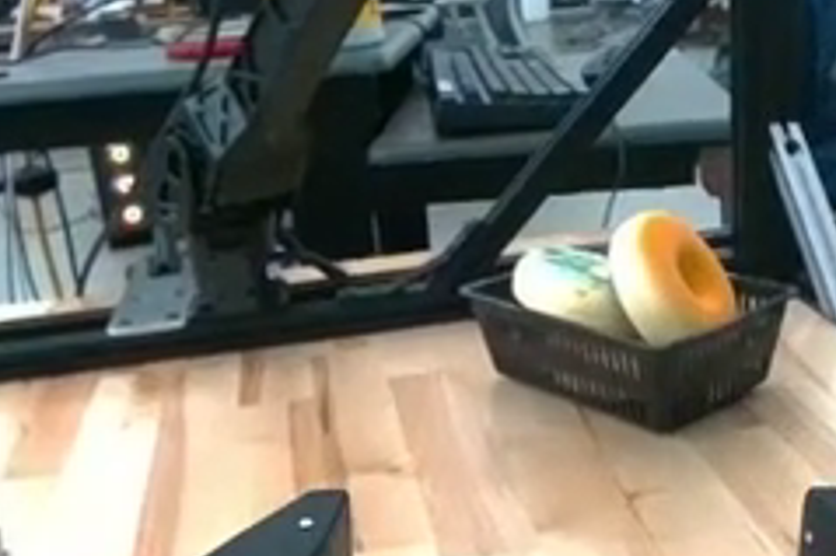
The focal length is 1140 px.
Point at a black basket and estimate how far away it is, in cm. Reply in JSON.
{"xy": [624, 358], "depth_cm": 56.0}
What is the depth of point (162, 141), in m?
0.702
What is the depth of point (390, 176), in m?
1.030
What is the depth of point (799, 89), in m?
0.739
